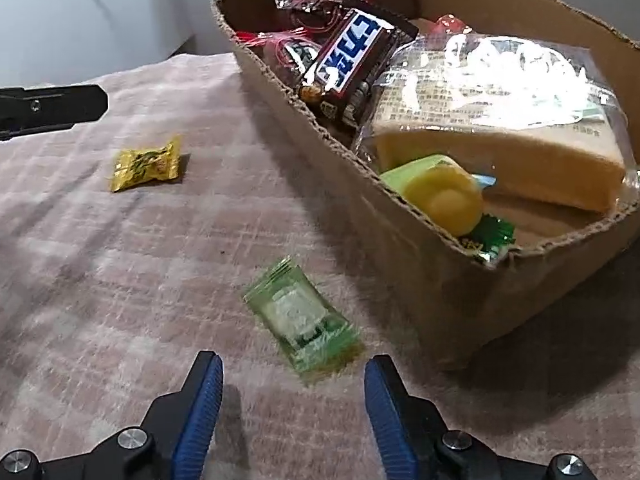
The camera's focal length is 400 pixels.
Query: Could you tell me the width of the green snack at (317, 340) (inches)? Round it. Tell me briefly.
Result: The physical width of the green snack at (317, 340) comes out to 1 inch.
